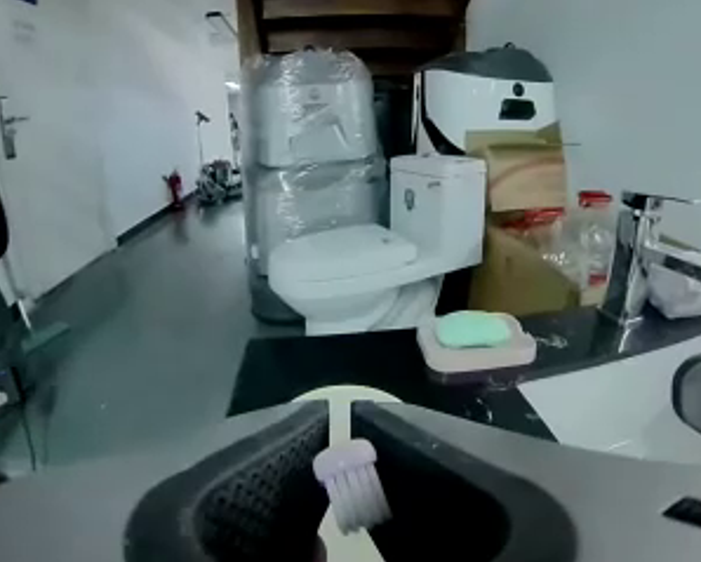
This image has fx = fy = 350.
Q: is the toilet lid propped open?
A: no, the toilet lid is closed.
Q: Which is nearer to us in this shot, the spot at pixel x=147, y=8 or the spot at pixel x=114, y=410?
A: spot at pixel x=114, y=410
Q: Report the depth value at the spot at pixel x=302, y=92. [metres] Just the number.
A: 1.19
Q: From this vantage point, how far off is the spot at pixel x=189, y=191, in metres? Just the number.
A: 4.12
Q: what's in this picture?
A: a gripper holds a brush with pale bristles near a dark counter with a soap dish and sink, with a white toilet, plastic-wrapped machines and cardboard boxes behind it.
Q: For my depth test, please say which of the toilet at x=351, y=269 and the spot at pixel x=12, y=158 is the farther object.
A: spot at pixel x=12, y=158
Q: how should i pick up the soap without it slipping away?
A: grip it gently by its sides
